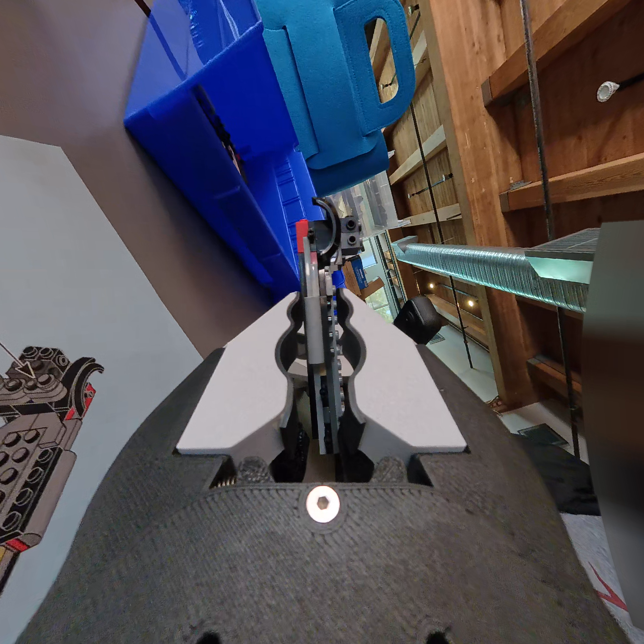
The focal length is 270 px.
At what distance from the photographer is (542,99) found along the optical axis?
275.5cm

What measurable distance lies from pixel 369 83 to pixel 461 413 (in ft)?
1.925

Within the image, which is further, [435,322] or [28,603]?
[435,322]

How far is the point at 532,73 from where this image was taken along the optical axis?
214.0 cm

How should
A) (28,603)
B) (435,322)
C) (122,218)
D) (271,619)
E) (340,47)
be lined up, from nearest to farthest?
(271,619) → (28,603) → (122,218) → (435,322) → (340,47)

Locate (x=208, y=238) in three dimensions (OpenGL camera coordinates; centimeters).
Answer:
(-10.1, 7.4, -23.9)

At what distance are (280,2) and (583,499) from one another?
85.7cm

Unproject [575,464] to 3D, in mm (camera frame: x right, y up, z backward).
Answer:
(401, -224, -427)

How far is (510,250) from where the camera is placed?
8.944 ft

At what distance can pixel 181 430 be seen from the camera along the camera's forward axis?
0.068 metres

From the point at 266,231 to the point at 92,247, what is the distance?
0.144 m

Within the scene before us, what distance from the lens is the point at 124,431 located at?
0.103 metres

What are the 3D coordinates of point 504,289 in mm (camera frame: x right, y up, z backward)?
(1913, 338, -2824)

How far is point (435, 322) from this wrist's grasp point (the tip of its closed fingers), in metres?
0.166

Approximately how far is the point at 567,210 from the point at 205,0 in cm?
393.6

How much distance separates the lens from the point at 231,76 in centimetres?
36.0

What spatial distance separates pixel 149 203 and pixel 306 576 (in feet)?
0.660

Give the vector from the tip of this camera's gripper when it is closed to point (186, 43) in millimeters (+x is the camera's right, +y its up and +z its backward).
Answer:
(-92, 173, -31)

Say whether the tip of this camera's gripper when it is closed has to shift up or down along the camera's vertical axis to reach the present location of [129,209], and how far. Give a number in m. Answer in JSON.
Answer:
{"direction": "up", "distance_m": 0.046}

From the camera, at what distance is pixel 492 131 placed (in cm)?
326.1

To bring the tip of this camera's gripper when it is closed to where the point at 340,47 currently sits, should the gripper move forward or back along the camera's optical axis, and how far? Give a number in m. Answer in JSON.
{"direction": "forward", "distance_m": 0.294}

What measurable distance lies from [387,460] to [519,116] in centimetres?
453.9

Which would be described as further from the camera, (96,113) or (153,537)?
(96,113)

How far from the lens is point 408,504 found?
5.0 centimetres

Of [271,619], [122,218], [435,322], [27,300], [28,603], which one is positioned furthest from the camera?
[435,322]

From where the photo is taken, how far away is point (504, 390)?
4294mm
